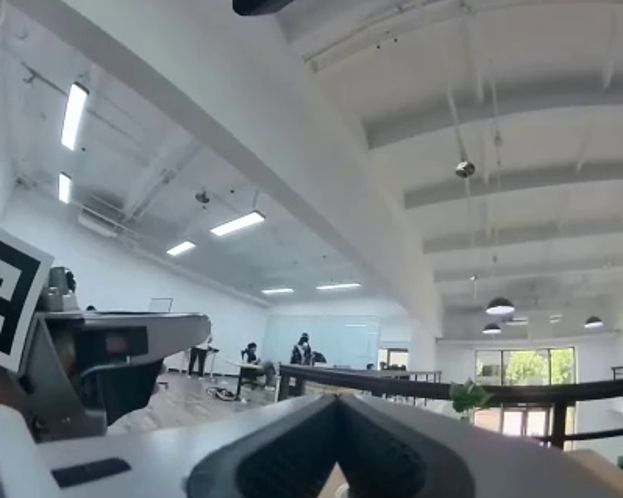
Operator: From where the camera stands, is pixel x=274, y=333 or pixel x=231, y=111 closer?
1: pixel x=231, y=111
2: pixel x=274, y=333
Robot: 1: pixel x=231, y=111
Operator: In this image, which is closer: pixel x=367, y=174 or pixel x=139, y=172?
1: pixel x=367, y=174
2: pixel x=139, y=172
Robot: 1: pixel x=367, y=174
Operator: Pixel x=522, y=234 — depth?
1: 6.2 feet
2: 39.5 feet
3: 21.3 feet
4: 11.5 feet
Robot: 4: 11.5 feet
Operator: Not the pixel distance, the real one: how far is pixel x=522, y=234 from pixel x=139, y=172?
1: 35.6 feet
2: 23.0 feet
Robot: 2: 23.0 feet
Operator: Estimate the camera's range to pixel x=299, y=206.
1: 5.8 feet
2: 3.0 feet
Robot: 1: 5.8 feet
